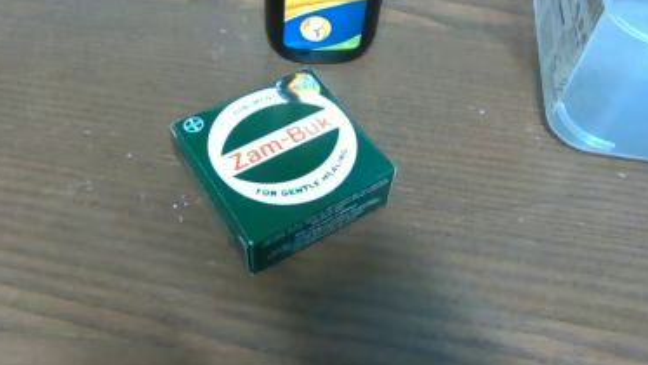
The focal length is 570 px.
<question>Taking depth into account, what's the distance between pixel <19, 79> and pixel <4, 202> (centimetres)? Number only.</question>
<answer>6.9</answer>
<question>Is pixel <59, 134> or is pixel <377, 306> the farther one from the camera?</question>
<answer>pixel <59, 134></answer>
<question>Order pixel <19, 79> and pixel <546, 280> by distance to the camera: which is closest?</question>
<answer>pixel <546, 280></answer>
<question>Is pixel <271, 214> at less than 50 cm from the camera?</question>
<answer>Yes</answer>
